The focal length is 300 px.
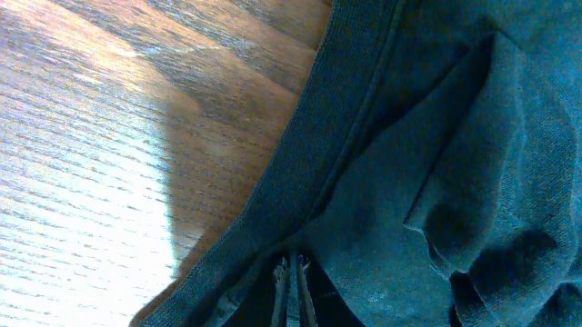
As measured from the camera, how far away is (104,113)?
85mm

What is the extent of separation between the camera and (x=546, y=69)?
0.320 ft

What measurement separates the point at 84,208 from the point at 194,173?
3.5cm

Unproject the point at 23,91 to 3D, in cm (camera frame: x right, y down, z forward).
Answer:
(-7.4, -2.0, 8.0)

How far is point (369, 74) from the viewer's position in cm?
9.2

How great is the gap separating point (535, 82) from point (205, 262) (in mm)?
126

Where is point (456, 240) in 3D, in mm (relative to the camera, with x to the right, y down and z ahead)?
(58, 27, 104)

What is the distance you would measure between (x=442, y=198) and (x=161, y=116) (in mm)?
95

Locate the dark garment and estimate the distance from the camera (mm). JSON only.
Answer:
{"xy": [436, 136], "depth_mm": 97}

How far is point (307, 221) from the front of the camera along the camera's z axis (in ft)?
0.325

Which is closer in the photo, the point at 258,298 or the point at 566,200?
the point at 258,298

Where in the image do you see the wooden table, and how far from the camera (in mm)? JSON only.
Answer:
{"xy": [100, 154], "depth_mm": 87}

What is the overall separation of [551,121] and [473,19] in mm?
48

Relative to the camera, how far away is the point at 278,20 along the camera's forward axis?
0.279 ft

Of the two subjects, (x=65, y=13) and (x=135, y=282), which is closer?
(x=65, y=13)

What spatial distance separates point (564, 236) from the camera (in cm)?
11.5

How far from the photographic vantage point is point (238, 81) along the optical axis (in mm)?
88

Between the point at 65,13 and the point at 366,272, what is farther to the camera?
the point at 366,272

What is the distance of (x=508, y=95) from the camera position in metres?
0.095
